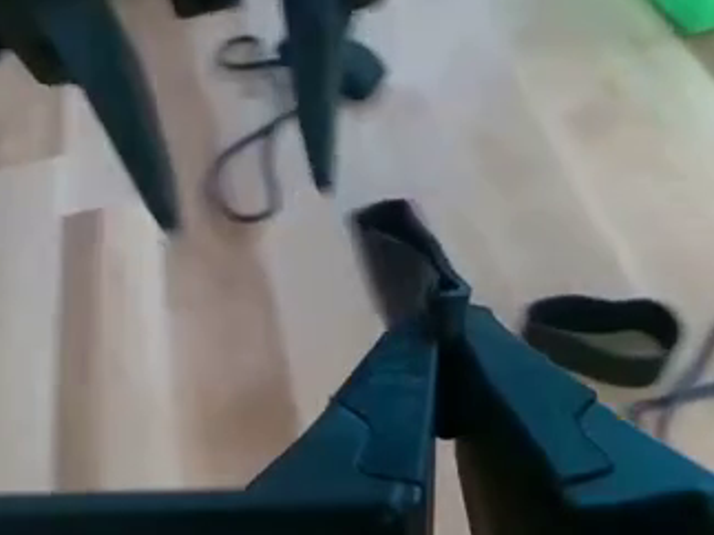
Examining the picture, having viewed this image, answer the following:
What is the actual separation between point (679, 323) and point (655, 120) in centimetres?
11.9

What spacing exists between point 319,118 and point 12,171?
9.52 inches

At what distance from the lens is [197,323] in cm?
28.7

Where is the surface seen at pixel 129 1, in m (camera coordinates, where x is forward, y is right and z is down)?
(0.415, -0.133, -0.156)

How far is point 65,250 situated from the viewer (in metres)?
0.32

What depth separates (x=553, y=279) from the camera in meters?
0.28

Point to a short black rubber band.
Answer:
(392, 239)

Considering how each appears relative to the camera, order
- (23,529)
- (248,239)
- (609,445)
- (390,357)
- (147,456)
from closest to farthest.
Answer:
(23,529) → (609,445) → (390,357) → (147,456) → (248,239)

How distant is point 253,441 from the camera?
258mm

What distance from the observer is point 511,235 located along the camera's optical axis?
0.29 metres

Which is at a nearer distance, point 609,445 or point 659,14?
point 609,445

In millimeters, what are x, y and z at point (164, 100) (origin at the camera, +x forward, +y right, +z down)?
(363, -97, -85)

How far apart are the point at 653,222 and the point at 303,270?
0.472 feet

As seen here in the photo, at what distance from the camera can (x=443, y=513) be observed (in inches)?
9.33

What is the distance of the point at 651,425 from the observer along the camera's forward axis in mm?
244

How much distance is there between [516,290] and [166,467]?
143 millimetres

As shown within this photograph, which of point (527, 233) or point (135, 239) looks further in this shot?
point (135, 239)

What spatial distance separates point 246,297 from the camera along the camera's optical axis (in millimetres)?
291
